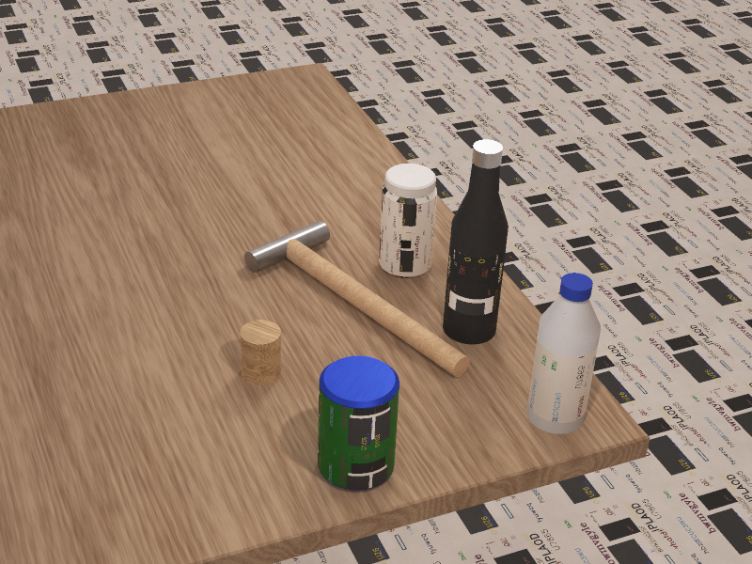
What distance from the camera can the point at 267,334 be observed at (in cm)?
126.5

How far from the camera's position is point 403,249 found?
1.42 m

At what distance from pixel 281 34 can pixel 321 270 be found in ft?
8.60

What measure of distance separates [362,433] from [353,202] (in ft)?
1.75

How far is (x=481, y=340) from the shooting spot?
4.437 ft

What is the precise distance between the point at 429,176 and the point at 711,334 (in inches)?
57.95

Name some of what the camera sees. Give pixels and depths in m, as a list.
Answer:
- jar (407, 220): 1.400 m
- bottle (477, 252): 1.283 m

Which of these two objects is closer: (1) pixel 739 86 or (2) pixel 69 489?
(2) pixel 69 489

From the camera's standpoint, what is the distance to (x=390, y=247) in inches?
56.28

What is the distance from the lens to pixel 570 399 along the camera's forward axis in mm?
1211

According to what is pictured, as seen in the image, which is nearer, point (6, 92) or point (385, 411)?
point (385, 411)

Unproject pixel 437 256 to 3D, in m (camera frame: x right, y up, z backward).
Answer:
(0.075, 0.032, -1.494)

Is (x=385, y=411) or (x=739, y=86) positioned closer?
(x=385, y=411)

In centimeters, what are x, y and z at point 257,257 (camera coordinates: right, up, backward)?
(-13.9, 2.9, -143.5)

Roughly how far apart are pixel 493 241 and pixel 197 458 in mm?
376

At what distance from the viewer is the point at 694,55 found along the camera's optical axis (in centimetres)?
389.9

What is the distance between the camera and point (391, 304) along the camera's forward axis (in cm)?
140.9

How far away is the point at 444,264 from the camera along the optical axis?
4.855ft
